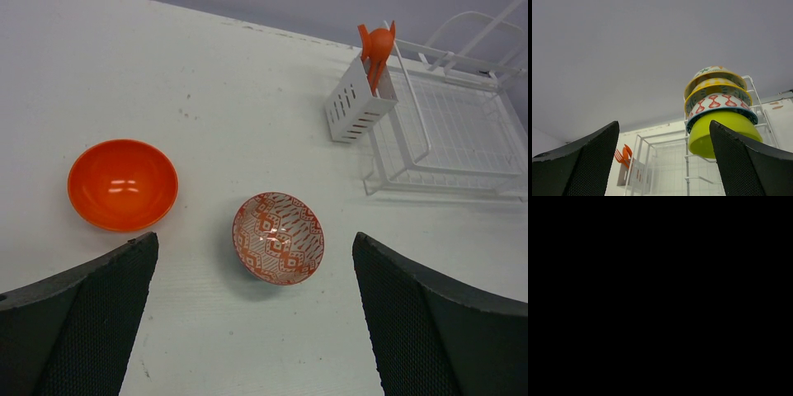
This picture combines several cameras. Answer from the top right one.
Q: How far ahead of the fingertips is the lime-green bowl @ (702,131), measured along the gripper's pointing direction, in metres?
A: Roughly 0.032 metres.
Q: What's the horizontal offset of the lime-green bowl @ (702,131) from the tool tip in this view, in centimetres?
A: Maybe 5.4 centimetres right.
